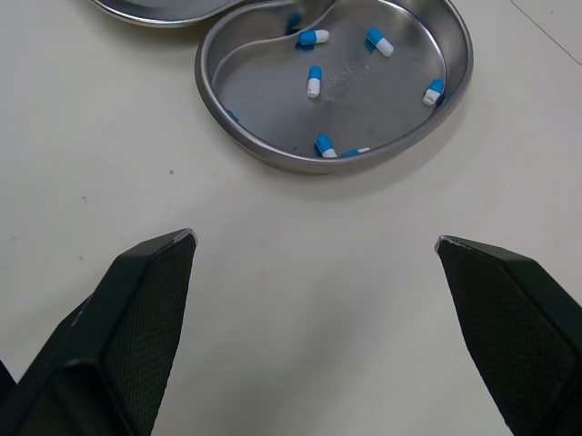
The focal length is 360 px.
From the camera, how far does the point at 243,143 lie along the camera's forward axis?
6.84 inches

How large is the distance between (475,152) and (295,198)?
121 mm

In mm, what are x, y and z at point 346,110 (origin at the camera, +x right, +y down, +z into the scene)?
(33, -67, 213)

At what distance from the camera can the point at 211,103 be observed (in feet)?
0.568

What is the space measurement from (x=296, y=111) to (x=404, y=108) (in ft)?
0.227

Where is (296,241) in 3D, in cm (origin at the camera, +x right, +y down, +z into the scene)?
(0.3, 1.0, 18.0)

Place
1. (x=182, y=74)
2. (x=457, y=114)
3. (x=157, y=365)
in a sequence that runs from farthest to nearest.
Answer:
(x=457, y=114), (x=182, y=74), (x=157, y=365)

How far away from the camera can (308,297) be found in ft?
0.554

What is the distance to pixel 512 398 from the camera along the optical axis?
0.069 metres

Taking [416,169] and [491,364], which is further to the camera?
[416,169]

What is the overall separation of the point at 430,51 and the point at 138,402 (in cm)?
25.9

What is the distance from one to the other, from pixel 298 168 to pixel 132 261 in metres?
0.115

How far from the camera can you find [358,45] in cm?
23.1

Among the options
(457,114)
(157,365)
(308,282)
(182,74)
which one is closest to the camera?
(157,365)

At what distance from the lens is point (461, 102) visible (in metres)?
0.233

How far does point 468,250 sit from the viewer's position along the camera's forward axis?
0.087 m

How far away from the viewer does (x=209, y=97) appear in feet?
0.569

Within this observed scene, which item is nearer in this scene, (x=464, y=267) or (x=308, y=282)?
(x=464, y=267)

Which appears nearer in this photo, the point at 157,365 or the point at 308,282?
the point at 157,365

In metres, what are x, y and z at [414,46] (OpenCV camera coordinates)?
(0.083, -0.118, 0.237)

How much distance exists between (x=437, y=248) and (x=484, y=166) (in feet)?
0.459

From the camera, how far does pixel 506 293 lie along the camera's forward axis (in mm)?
71

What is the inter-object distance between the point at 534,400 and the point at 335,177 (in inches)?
5.76
